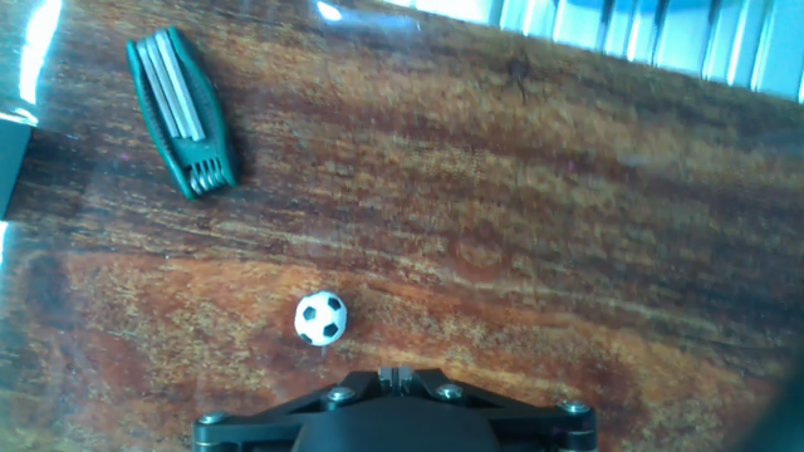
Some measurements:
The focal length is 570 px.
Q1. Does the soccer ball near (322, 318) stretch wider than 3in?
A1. No.

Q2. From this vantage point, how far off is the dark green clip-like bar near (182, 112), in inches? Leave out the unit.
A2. 14.7

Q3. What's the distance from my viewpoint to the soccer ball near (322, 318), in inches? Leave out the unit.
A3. 14.4

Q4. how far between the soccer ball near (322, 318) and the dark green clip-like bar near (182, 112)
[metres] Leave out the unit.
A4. 0.163

